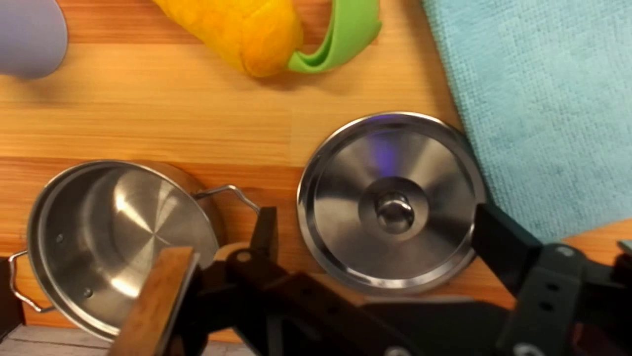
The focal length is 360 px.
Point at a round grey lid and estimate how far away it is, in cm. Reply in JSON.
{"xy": [345, 228], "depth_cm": 19.5}
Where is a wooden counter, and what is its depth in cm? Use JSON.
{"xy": [222, 118], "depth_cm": 19.0}
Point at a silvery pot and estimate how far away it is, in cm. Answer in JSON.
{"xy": [124, 237], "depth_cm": 21.3}
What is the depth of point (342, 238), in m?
0.196
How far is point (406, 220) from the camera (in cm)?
18.9
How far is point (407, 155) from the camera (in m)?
0.181
